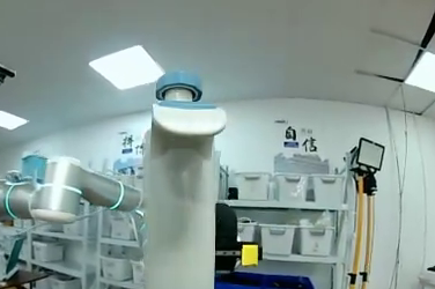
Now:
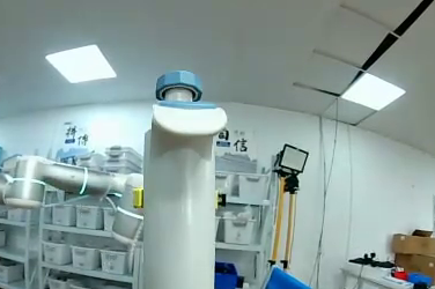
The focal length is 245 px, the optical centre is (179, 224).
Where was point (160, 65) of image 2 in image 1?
[213, 62]
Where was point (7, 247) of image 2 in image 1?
[64, 262]
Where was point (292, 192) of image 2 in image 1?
[369, 193]
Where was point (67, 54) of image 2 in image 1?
[112, 58]
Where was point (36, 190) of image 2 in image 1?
[68, 199]
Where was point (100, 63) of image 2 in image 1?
[148, 65]
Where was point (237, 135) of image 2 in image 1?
[305, 134]
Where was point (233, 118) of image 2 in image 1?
[297, 115]
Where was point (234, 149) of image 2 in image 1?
[303, 150]
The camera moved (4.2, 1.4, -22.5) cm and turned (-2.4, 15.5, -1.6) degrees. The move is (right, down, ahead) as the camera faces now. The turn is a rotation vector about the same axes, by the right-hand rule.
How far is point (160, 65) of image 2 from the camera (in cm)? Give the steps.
Same point in image 1: (213, 62)
Lens distortion: too large to triangulate
Depth ≈ 204.9 cm
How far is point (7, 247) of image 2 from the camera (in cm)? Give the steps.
Same point in image 1: (64, 262)
Lens distortion: too large to triangulate
Depth ≈ 280.6 cm
